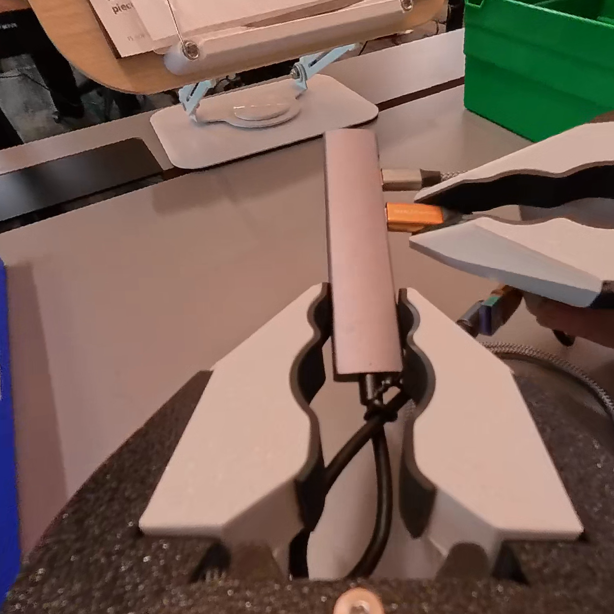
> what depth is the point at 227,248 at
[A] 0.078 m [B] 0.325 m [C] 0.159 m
[B] 0.325 m
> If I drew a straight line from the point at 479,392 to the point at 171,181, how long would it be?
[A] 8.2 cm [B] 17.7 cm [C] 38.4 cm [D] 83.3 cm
[C] 38.4 cm
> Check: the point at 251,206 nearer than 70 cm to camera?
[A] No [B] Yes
[B] Yes
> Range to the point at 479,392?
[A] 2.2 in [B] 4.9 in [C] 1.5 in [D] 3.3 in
[D] 3.3 in
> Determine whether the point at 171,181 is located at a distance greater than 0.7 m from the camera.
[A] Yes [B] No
[B] No
